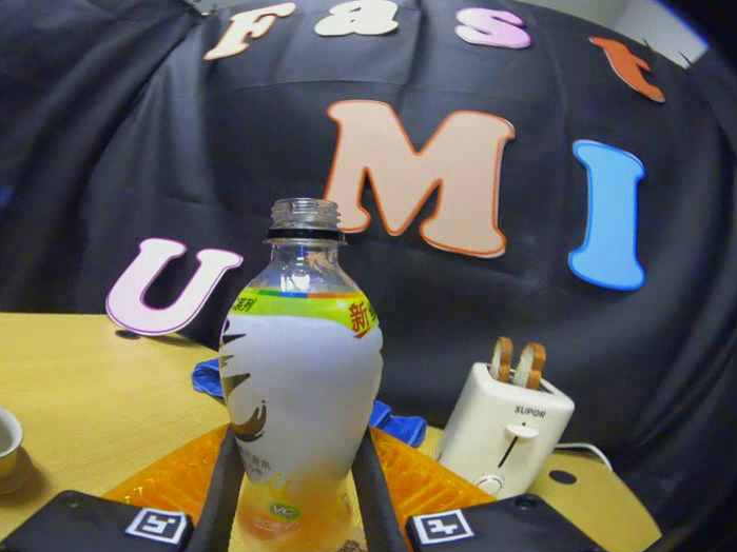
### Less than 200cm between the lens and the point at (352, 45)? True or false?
True.

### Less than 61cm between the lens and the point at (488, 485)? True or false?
True.

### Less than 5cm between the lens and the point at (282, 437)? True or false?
False.

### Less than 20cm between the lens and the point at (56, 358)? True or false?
False.

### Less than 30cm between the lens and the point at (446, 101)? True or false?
False.

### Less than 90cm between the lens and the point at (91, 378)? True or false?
True.

